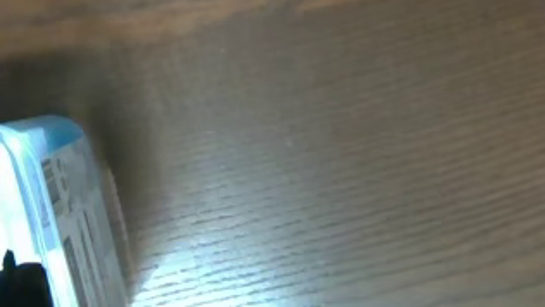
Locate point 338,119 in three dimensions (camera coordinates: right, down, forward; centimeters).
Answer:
(3.4, -1.7, 27.7)

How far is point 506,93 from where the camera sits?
0.891ft

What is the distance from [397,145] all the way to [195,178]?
102mm

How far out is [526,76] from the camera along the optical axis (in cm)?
26.9

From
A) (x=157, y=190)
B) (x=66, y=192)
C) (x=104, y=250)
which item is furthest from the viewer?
(x=157, y=190)

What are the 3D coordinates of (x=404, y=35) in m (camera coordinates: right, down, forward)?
(0.065, -0.058, 0.268)

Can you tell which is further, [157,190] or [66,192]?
[157,190]

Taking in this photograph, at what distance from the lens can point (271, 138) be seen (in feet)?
0.921

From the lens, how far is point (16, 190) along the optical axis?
0.671 feet

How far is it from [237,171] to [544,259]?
16.7 centimetres

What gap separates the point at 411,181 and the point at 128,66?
15.1 centimetres

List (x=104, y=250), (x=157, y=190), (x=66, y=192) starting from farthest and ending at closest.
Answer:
(x=157, y=190) > (x=104, y=250) > (x=66, y=192)

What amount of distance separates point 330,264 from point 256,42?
11.9cm

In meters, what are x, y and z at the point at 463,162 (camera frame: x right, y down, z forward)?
(0.098, 0.005, 0.279)

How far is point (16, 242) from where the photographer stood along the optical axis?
0.208 meters

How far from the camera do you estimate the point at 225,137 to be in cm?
28.1

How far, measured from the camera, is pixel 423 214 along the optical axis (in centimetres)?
28.5

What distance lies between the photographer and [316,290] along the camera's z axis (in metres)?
0.294

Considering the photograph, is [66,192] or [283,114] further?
[283,114]

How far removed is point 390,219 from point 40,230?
16.2 cm

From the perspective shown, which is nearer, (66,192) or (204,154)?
(66,192)

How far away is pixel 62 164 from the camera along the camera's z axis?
236 millimetres

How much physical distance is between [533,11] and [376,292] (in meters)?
0.164
